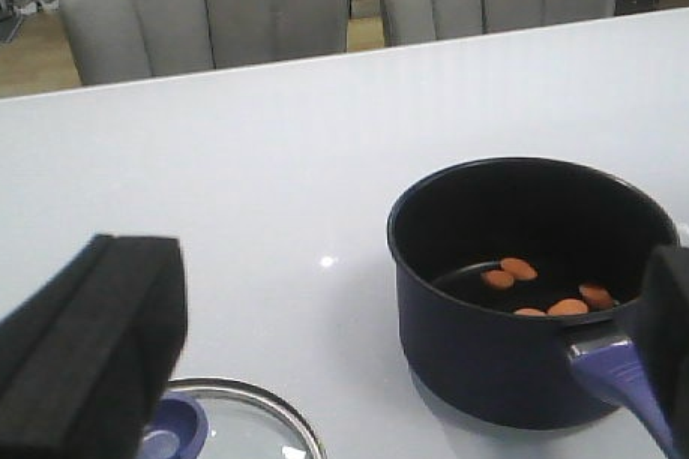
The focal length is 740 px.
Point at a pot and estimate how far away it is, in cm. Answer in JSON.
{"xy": [523, 372], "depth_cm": 39.0}
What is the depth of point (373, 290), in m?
0.53
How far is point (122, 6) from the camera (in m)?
1.25
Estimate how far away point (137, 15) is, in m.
1.27
